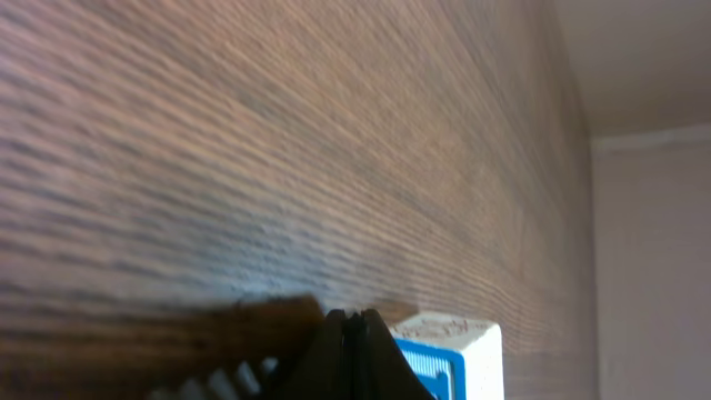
From the camera's point of view, is point x=489, y=217 more than 13 cm away? True or false?
Answer: True.
Estimate the camera's range to point x=620, y=103. A rough figure will do.
Answer: ~57 cm.
In terms of distance to the camera, which is greater: point x=557, y=260 or point x=529, y=340?
Answer: Point x=557, y=260.
I'd like to know which is nearer the camera: point x=229, y=380 or point x=476, y=327.
Answer: Point x=229, y=380.
How far away does point x=430, y=180 sit from the point where this was shot? A rough figure will do.
Answer: ~15 cm.
How far is point x=489, y=217 away from point x=229, y=380? A rough figure will do.
Answer: ~17 cm.
Could you tell me how far apart point x=620, y=103 and point x=430, y=180 really are? A rough figure will do.
Answer: ~59 cm.
